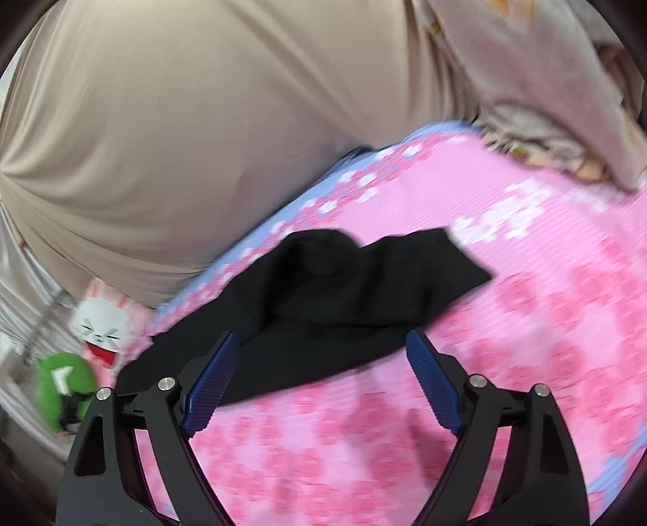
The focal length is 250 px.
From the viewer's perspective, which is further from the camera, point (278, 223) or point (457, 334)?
point (278, 223)

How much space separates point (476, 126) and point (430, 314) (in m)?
0.458

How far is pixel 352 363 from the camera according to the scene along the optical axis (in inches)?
8.07

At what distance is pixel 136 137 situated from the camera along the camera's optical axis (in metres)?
0.382

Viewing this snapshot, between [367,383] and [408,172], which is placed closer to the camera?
[367,383]

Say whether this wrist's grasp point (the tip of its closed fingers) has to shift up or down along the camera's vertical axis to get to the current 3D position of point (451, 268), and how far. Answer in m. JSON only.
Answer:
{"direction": "up", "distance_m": 0.033}

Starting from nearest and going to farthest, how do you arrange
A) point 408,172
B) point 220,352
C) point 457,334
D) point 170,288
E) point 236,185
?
point 220,352 → point 457,334 → point 408,172 → point 236,185 → point 170,288

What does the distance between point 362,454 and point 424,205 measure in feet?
0.969

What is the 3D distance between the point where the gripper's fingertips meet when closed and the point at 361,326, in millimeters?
97

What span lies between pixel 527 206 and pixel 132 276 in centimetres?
108.9

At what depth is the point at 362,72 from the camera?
38.5 cm

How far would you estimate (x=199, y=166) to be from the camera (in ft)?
1.583

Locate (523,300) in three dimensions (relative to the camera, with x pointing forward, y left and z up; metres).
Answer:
(0.147, -0.155, -0.028)

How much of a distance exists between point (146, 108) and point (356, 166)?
0.505 m

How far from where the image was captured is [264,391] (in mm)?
236

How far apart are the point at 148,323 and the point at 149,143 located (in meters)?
0.776

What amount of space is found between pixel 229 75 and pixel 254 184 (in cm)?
26.9

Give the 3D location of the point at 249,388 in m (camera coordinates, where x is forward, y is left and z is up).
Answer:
(0.243, 0.085, -0.139)

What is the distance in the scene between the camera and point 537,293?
14.0 centimetres

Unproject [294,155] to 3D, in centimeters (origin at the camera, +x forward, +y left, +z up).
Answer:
(52.5, 7.1, 24.9)

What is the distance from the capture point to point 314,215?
0.495 meters

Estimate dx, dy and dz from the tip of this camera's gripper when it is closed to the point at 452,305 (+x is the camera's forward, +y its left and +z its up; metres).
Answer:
(0.062, -0.108, 0.001)

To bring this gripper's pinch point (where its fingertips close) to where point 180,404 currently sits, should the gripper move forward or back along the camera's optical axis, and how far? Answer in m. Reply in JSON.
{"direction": "back", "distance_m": 0.067}

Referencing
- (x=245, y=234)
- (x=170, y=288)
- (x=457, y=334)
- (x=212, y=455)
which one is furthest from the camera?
(x=170, y=288)

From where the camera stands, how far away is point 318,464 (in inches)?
5.96

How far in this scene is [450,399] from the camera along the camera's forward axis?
2.61 inches

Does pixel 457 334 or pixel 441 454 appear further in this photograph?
pixel 457 334
